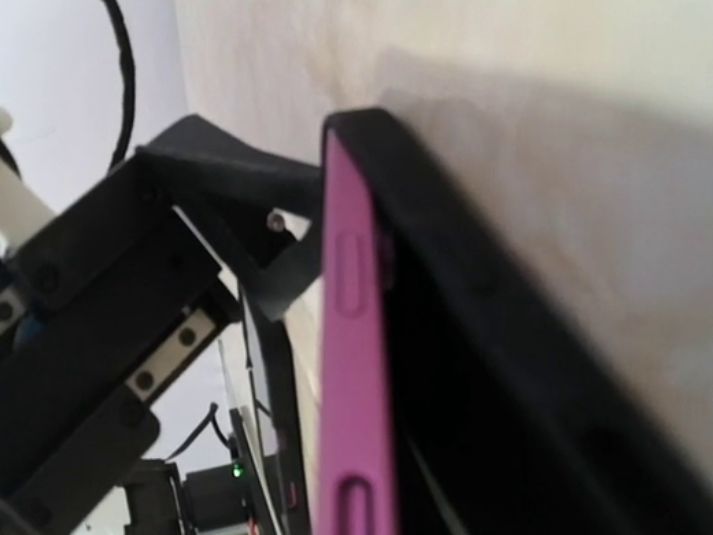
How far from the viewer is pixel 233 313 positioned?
23.4cm

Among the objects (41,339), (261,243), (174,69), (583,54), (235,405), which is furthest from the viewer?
(235,405)

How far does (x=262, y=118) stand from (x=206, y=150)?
0.320ft

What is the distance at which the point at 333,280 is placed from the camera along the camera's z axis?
0.088 meters

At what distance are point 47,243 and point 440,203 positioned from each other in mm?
127

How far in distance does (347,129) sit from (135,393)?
0.379 ft

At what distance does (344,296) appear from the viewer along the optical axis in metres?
0.085

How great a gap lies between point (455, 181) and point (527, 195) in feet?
0.073

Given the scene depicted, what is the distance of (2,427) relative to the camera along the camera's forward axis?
0.581ft

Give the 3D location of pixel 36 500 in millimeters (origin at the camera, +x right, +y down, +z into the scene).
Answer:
(-85, 62, 172)

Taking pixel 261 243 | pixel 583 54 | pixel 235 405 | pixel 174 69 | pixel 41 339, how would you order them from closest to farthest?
pixel 583 54 → pixel 41 339 → pixel 261 243 → pixel 174 69 → pixel 235 405

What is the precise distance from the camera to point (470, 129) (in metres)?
0.104

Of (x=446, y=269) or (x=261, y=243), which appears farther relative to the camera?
(x=261, y=243)

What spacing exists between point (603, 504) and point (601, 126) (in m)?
0.040

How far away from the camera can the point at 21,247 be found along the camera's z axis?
179mm

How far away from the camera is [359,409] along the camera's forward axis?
70 mm

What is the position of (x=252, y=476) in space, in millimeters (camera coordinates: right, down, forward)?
(-99, 202, 657)

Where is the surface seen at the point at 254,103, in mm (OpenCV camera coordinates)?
(-42, -68, 283)

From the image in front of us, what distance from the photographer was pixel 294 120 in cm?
21.8

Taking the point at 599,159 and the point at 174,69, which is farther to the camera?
the point at 174,69

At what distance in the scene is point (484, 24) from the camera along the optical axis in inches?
3.67

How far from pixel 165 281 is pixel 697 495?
0.567 ft

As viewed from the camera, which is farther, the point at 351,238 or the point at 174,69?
the point at 174,69
